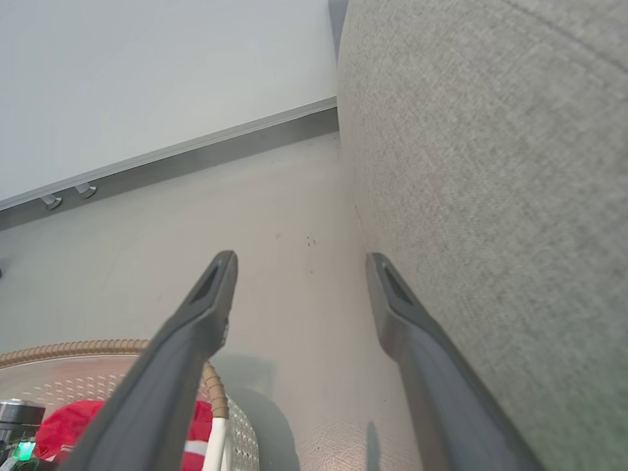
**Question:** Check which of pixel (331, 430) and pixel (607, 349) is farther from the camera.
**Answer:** pixel (331, 430)

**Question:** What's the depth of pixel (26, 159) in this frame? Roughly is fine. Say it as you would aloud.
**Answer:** fifty-three centimetres

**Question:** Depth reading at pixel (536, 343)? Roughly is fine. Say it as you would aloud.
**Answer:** eight centimetres

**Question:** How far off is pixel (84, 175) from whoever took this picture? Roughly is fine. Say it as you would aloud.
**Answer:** fifty-eight centimetres

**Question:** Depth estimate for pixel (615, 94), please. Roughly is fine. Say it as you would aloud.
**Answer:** seven centimetres

